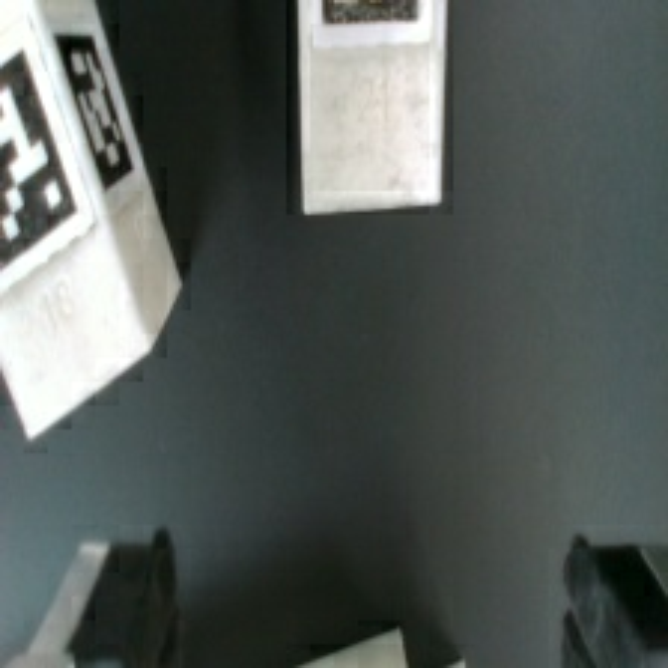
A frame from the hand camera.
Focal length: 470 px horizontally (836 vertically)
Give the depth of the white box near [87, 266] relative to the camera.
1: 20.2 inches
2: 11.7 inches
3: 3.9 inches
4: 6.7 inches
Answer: 3
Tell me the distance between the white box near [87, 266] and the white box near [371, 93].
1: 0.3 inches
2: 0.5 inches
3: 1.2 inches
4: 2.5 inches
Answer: 4
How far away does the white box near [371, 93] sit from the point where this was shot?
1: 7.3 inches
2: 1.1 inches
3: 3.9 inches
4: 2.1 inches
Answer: 3
